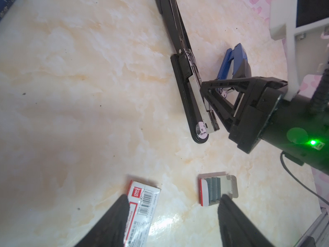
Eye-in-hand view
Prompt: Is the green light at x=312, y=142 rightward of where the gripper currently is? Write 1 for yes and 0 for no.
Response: 1

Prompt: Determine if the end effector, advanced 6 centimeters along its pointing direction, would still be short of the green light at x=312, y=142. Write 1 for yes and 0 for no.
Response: 0

